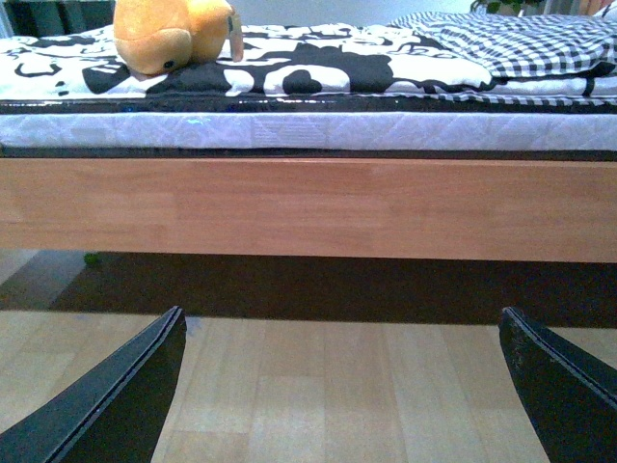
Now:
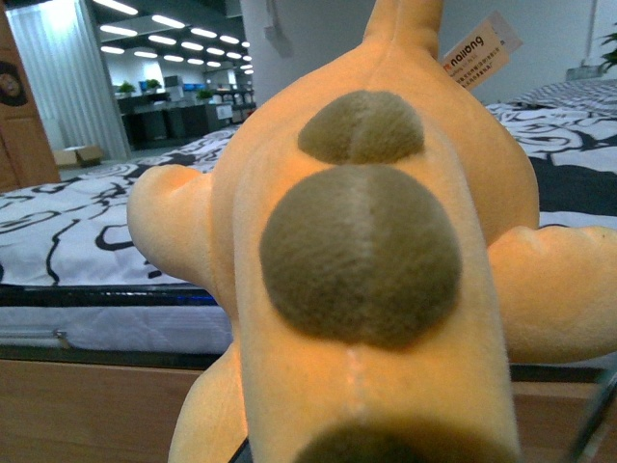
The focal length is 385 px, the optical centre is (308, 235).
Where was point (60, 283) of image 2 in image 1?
out of view
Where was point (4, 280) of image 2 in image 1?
out of view
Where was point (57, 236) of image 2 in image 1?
out of view
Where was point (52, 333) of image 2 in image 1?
out of view
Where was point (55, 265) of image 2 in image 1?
out of view
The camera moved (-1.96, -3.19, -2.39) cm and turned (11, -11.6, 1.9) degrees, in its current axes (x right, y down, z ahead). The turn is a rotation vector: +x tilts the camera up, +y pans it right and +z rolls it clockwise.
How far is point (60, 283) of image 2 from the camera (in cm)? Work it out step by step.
Same point in image 1: out of view, so can't triangulate
Depth: about 38.7 cm
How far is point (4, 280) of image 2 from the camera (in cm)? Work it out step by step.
Same point in image 1: out of view, so can't triangulate
Depth: about 40.5 cm
